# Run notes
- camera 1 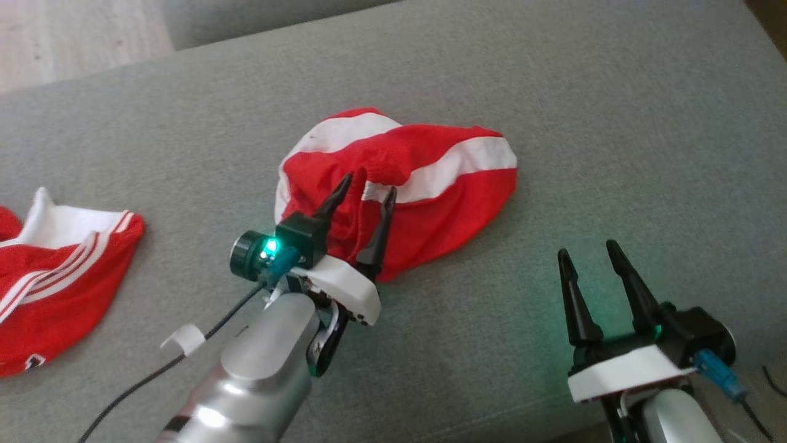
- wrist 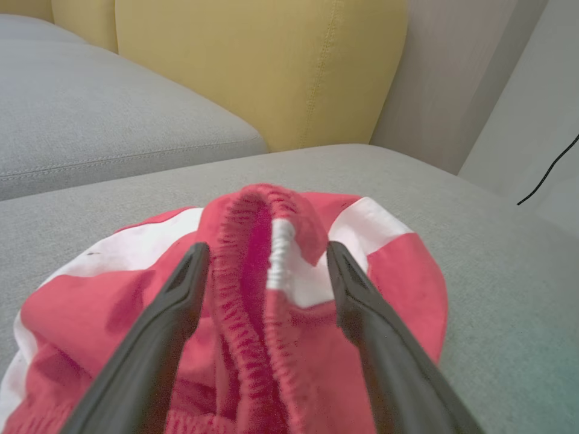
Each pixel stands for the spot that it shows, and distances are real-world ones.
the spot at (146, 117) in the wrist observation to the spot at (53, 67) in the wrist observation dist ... 16.8 inches.
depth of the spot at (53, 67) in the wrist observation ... 27.5 inches.
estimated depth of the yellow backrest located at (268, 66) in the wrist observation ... 25.6 inches.
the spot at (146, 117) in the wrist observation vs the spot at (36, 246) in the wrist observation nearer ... The spot at (36, 246) in the wrist observation.
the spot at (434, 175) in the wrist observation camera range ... 20.6 inches.
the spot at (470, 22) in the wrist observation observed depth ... 25.7 inches.
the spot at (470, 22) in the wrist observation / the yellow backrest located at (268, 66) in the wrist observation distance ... 17.4 inches.
